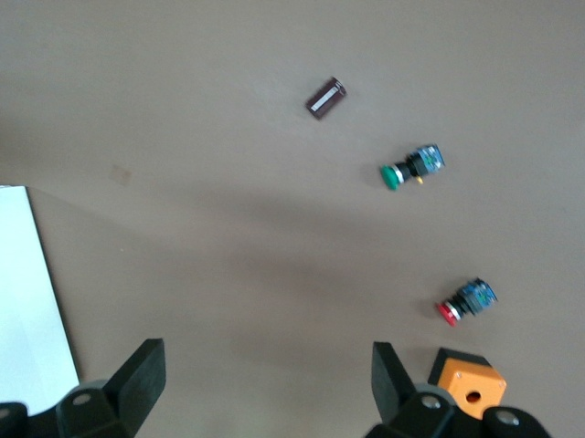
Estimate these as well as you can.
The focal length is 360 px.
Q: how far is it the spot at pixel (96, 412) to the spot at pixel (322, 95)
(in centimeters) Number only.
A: 43.6
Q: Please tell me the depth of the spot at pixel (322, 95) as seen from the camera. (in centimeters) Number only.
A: 46.6
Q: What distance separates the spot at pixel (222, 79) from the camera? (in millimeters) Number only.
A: 490
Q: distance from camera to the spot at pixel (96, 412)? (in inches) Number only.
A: 4.1
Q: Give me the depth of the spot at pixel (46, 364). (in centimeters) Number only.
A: 53.1
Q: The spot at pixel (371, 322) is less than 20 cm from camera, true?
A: No
